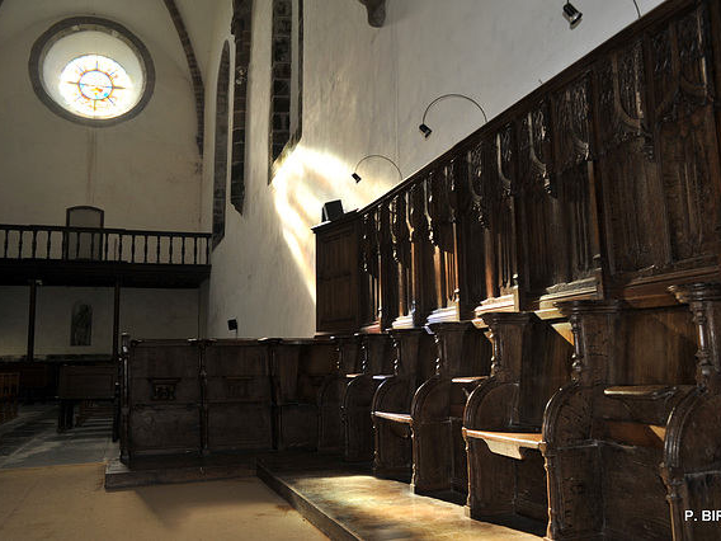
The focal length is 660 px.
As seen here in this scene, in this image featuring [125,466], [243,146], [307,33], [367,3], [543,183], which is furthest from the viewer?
[243,146]

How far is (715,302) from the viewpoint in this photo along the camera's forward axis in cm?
202

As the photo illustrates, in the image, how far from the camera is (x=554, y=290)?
3.19m

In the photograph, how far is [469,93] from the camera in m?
4.66

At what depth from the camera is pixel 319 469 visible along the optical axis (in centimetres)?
473

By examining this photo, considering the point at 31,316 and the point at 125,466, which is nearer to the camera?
the point at 125,466

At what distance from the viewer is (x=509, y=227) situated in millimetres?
3617

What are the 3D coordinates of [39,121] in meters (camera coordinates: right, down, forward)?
(-8.05, -3.75, 16.64)

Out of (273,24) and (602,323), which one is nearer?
(602,323)

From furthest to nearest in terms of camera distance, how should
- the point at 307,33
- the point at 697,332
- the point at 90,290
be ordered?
the point at 90,290 → the point at 307,33 → the point at 697,332

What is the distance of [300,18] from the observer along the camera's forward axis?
9.26m

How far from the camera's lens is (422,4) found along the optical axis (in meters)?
5.44

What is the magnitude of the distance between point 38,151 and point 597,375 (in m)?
16.9

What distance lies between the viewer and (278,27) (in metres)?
10.2

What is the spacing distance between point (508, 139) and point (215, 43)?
14.1 m

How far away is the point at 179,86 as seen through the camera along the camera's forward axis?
17866 millimetres

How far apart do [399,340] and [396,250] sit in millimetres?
1003

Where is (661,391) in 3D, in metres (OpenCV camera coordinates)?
(1.01, 0.41, 2.22)

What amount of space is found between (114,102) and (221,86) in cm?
411

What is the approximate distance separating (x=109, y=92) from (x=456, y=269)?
16.0 m

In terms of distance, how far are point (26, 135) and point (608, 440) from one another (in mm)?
17243

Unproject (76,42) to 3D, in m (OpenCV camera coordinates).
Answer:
(-7.47, -6.00, 17.45)

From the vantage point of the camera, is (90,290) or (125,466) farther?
(90,290)
